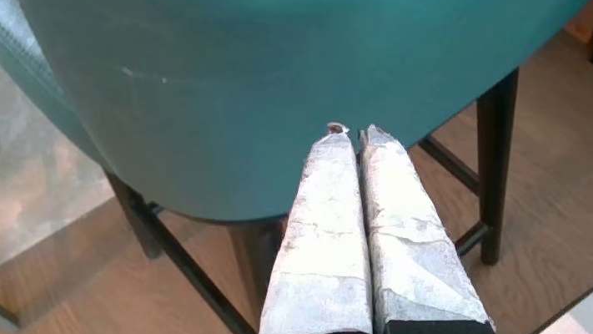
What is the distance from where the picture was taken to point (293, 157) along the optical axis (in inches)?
9.03

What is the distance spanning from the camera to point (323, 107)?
202 mm

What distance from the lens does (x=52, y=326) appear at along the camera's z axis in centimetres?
84.2

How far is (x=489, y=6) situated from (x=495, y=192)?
49.0 centimetres

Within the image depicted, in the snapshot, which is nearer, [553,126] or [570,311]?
[570,311]

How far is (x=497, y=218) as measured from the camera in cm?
70.9

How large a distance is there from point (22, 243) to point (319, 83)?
0.896 m

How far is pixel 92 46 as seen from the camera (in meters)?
0.166

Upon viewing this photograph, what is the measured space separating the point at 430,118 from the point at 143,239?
0.673 m

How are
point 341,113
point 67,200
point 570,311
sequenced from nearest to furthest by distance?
point 341,113 < point 570,311 < point 67,200

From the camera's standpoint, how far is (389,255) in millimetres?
89

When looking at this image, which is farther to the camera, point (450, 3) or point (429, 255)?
point (450, 3)

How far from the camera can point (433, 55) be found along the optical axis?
0.212m

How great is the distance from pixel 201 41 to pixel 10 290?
876 mm

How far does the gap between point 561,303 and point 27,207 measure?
2.968ft

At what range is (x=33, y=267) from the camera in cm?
90.1

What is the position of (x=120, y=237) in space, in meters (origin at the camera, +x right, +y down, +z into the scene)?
(-0.299, 0.120, 0.923)

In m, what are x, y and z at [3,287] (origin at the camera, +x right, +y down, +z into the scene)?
(-0.479, 0.197, 0.885)

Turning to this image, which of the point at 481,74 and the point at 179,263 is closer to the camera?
the point at 481,74

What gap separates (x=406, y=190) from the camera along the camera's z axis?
0.102 m

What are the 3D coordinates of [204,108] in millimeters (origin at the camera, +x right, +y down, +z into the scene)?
(-32, -20, 190)

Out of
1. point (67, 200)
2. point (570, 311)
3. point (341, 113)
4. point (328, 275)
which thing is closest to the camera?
point (328, 275)
